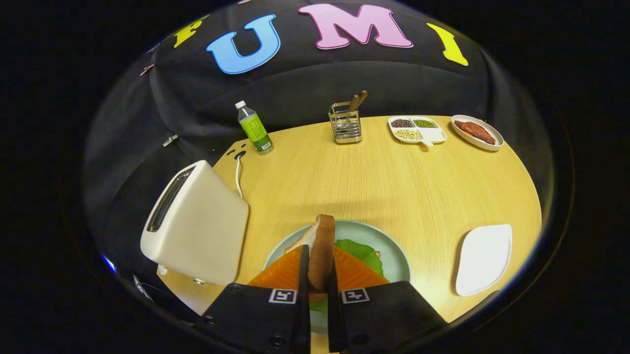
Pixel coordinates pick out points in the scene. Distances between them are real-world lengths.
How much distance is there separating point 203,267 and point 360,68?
0.722 metres

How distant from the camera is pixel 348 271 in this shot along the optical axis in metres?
0.096

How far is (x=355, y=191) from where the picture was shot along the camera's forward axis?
11.86 inches

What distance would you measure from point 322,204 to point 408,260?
18.9 cm

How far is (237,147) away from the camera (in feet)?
2.145

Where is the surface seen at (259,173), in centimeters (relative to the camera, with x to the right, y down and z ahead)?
(-17.3, -3.2, 44.2)

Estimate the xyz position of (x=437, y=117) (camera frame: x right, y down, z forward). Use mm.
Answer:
(427, -275, 422)

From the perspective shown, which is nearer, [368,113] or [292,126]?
[368,113]

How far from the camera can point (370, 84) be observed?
456 mm

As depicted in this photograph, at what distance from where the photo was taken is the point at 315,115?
59.6cm

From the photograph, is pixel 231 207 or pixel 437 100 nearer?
pixel 231 207

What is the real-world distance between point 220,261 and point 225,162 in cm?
51.2

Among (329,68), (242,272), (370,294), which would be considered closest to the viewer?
(370,294)

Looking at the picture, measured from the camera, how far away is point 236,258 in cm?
22.3

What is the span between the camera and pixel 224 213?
0.237m

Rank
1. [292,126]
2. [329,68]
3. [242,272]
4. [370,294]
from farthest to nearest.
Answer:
[292,126] → [329,68] → [242,272] → [370,294]

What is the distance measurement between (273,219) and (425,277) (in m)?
0.292

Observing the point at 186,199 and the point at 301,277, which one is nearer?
the point at 301,277

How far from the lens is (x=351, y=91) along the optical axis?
49.3 cm

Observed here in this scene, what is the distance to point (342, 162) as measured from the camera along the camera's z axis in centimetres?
37.9

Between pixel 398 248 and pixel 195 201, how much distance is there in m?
0.290

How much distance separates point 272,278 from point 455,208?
0.953 ft

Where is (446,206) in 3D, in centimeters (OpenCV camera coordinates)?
(21.8, 4.5, 21.3)
